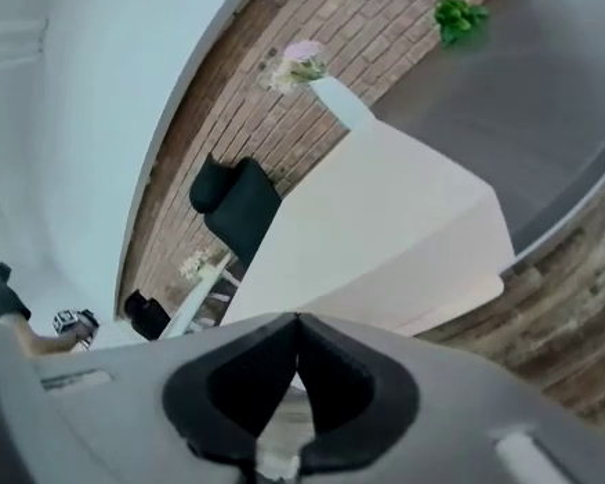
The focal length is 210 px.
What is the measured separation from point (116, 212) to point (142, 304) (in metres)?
0.863

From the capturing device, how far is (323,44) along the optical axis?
573 mm

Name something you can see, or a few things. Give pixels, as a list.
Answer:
- board (394, 213)

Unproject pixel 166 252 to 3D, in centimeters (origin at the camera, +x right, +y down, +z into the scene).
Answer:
(-106.9, 10.9, 148.2)

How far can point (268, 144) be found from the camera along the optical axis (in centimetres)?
85.8

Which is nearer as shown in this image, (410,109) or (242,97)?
(410,109)

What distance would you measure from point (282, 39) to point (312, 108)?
30.8 centimetres

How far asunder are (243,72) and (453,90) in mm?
794

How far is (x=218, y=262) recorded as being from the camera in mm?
1409

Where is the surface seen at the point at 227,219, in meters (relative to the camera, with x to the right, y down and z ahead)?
(-0.373, -0.107, 0.992)

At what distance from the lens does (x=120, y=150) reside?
839mm

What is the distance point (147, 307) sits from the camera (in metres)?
1.583

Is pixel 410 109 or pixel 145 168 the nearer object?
pixel 410 109

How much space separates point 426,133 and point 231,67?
0.843 m

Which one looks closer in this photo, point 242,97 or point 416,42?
point 416,42

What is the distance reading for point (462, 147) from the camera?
194mm

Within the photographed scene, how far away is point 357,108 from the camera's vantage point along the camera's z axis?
0.437 meters

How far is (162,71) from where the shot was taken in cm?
58.4
